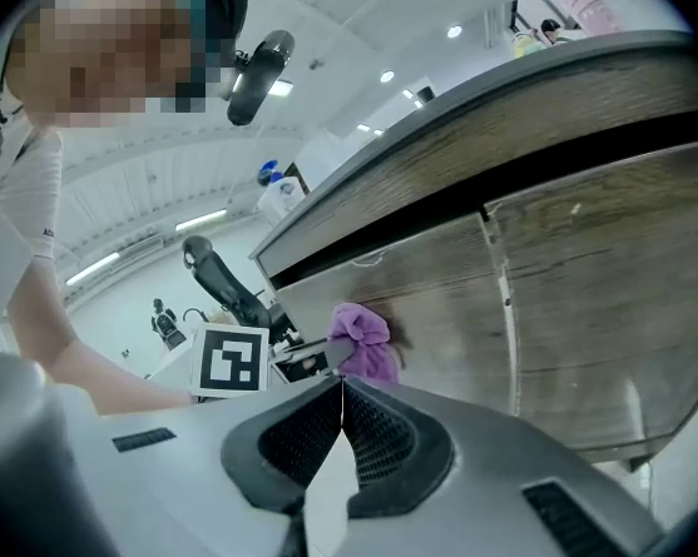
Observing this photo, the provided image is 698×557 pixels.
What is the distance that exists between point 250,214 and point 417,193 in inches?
226.44

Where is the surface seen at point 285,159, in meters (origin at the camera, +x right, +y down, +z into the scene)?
(-1.380, -2.633, 3.676)

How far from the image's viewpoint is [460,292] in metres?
0.18

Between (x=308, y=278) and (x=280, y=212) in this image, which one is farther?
(x=280, y=212)

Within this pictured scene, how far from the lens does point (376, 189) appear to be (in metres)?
0.17

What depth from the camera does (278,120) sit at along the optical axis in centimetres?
243.9

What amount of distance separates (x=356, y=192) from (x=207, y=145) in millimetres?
3068

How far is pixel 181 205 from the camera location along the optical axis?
276.6 centimetres

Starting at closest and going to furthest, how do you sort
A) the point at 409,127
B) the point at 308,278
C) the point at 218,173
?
the point at 409,127
the point at 308,278
the point at 218,173

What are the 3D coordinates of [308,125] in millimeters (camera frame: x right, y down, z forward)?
(-680, -2707, 2805)

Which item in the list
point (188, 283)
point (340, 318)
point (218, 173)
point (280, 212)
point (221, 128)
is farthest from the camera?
point (188, 283)

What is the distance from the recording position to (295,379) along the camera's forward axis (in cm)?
17.5

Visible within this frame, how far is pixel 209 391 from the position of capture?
0.12 meters

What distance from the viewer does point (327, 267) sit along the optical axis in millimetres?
271

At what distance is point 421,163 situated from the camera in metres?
0.14

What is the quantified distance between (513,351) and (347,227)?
0.23 m

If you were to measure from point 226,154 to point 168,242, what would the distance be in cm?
260.9

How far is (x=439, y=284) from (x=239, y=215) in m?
5.68

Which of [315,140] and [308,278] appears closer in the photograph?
[308,278]

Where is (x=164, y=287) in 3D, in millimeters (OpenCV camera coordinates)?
(-4097, 162, 3192)

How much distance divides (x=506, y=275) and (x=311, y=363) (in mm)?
213

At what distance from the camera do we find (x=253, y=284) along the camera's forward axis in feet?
15.04

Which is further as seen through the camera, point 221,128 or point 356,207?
point 221,128
